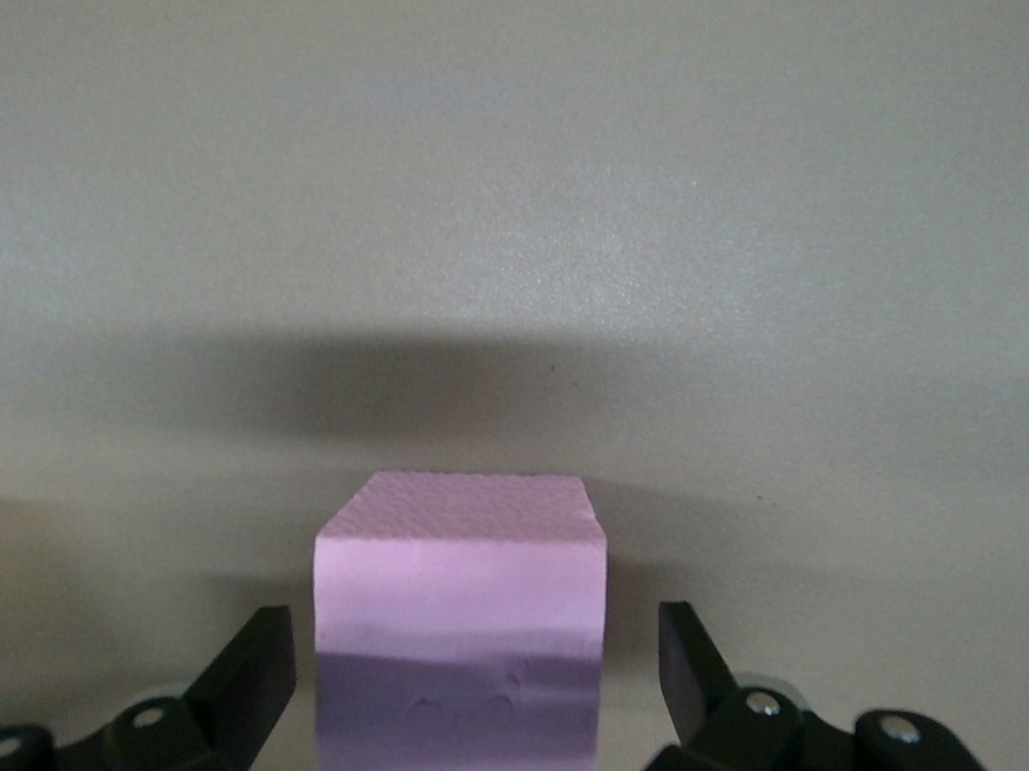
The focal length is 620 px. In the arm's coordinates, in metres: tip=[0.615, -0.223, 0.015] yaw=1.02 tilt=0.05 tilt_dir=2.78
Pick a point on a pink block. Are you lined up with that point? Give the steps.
Pink block: pixel (462, 627)
Going straight down, the gripper lands at: (477, 614)
Gap right in the picture: about 0.000 m
Gap up in the picture: about 0.014 m (measured in the arm's xy plane; from this camera angle, the point appears below the landing spot)
Picture right, in the arm's axes = (cos(yaw), sin(yaw)) = (cos(1.02), sin(1.02)) = (0.523, 0.852)
Picture up, in the arm's axes = (-sin(yaw), cos(yaw)) = (-0.852, 0.523)
Move = gap right * picture right + gap up * picture up = 0.000 * (0.523, 0.852) + 0.014 * (-0.852, 0.523) = (-0.012, 0.007) m
Target = tip + move = (0.615, -0.223) + (-0.012, 0.007) = (0.603, -0.216) m
Length of the move = sqrt((-0.012)^2 + 0.007^2) = 0.014 m
Lined up (within 0.02 m)? 0.014 < 0.02, so yes
